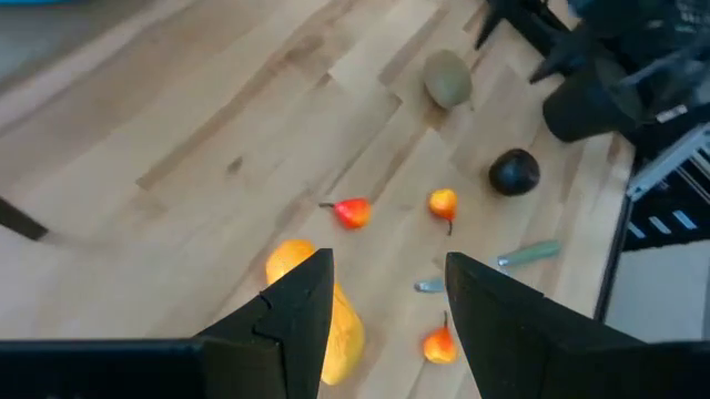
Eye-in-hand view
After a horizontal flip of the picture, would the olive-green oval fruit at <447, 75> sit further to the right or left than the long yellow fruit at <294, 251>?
left
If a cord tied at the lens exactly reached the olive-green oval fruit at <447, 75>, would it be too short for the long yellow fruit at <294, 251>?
no
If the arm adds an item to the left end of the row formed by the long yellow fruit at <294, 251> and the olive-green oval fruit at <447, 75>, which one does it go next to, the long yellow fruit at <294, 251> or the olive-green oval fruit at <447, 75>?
the long yellow fruit
